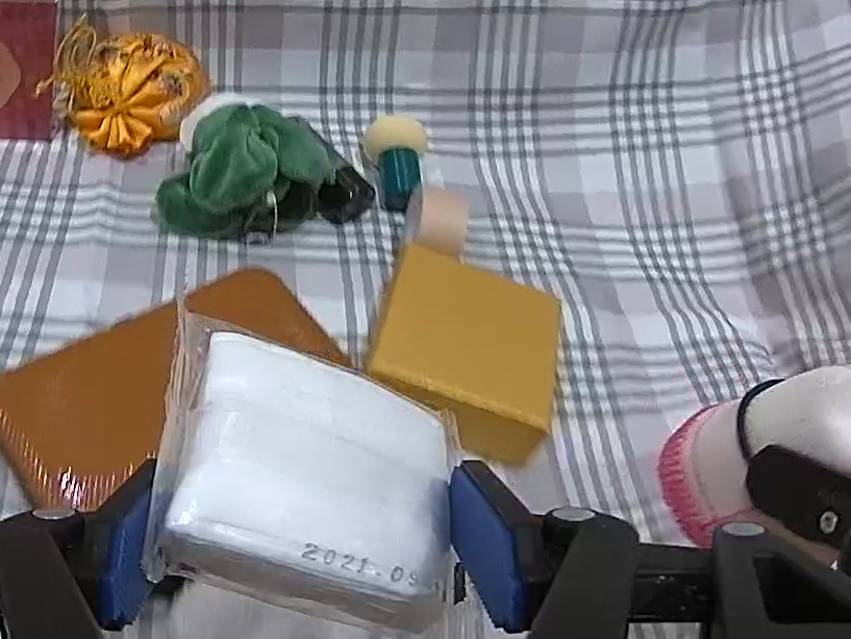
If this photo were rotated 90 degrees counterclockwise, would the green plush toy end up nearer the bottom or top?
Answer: bottom
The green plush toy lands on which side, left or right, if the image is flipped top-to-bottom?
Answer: left
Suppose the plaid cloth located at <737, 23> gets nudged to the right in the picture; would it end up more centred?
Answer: no
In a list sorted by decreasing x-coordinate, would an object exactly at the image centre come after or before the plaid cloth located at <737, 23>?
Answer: after
